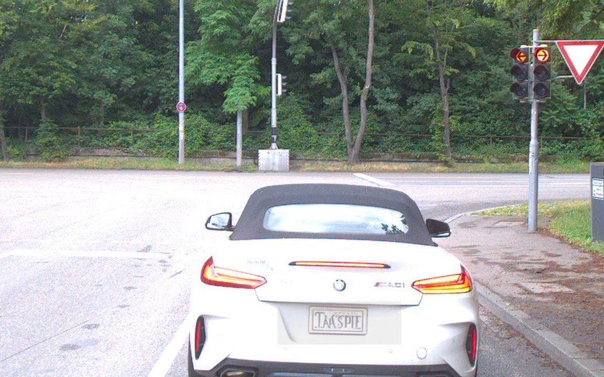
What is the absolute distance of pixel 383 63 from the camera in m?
41.6

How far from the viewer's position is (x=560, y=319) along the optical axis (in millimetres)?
7658

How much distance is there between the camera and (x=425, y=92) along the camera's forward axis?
44086 mm

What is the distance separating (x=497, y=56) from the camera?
4178 cm

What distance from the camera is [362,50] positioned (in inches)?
1602

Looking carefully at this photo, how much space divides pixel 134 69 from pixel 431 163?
1575 centimetres

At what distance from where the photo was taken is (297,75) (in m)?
43.8

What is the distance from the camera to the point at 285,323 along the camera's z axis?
15.8ft

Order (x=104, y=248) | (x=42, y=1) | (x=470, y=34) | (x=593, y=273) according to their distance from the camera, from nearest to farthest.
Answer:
(x=593, y=273)
(x=104, y=248)
(x=42, y=1)
(x=470, y=34)

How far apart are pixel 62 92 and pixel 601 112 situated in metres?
25.8

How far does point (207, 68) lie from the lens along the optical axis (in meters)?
40.6

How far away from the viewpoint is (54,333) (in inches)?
287

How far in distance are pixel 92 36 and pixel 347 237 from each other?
37.1 meters

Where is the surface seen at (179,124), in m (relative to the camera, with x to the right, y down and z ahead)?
(-6.11, -3.06, 42.51)

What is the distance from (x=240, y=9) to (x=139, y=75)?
20.4ft

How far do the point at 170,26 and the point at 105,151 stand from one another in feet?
28.9

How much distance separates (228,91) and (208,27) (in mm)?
3062

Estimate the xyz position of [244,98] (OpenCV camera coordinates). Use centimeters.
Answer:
(-265, -396, 3921)

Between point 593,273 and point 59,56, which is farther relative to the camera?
point 59,56

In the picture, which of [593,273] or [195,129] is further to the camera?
[195,129]

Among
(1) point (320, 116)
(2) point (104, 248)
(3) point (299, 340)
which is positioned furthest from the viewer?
(1) point (320, 116)

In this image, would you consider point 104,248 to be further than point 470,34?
No

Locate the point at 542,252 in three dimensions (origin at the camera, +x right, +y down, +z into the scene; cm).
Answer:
(357, 91, 1256)
